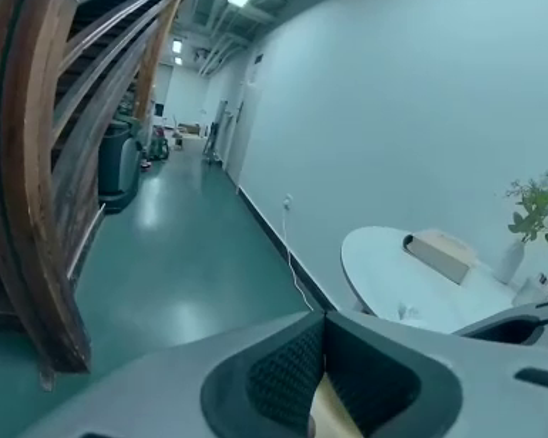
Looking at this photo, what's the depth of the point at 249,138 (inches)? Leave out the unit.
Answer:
97.8
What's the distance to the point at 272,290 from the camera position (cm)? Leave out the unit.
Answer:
129.9
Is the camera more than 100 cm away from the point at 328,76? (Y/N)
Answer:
Y
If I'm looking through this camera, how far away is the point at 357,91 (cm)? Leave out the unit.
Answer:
102.0
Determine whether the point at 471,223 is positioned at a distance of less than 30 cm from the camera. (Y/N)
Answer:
N
